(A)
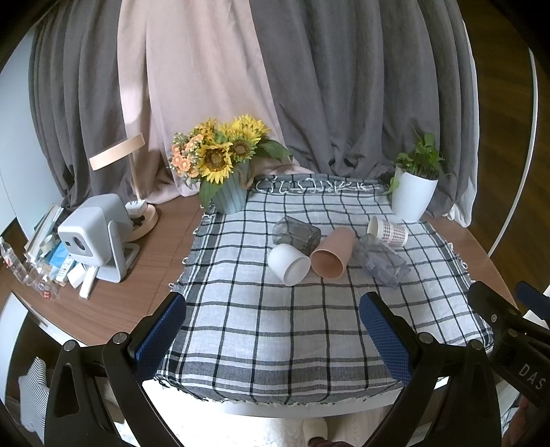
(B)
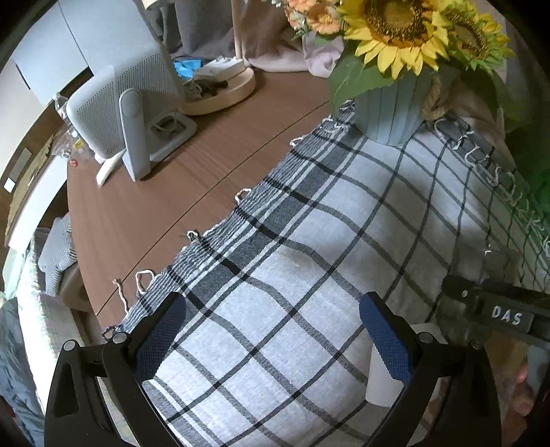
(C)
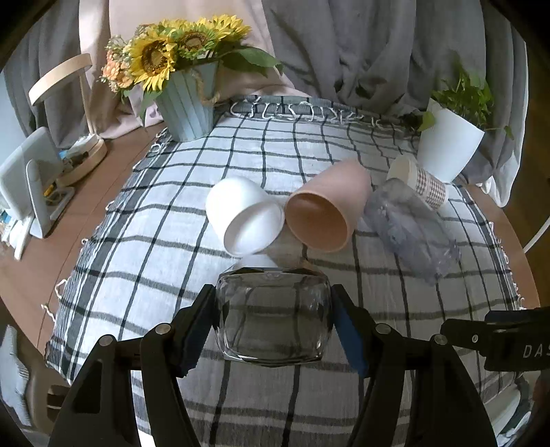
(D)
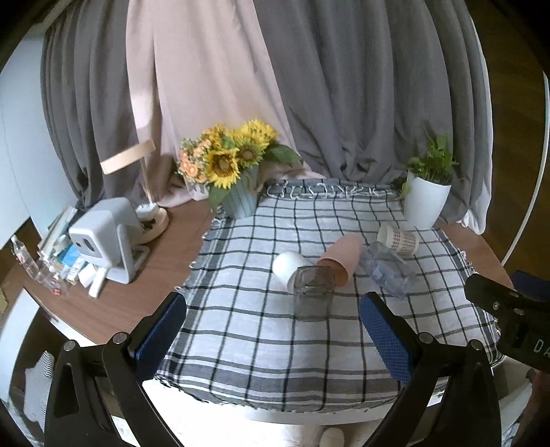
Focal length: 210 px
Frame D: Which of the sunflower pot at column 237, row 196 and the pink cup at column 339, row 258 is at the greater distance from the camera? the sunflower pot
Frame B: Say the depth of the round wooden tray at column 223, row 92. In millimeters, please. roughly 305 mm
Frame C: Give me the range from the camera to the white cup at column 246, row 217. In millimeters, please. roughly 182 mm
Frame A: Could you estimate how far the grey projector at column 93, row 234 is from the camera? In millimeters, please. roughly 322 mm
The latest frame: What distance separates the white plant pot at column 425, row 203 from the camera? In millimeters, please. roughly 456 mm
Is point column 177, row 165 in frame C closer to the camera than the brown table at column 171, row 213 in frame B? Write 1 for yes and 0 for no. 0
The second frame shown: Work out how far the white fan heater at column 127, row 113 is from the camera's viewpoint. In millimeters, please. roughly 182 mm
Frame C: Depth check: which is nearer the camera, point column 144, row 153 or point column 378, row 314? point column 378, row 314
